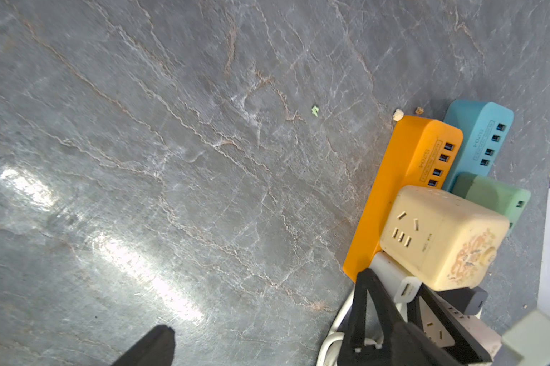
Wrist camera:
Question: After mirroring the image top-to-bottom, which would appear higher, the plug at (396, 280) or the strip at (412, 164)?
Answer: the plug

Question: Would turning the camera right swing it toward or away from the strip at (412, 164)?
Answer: toward

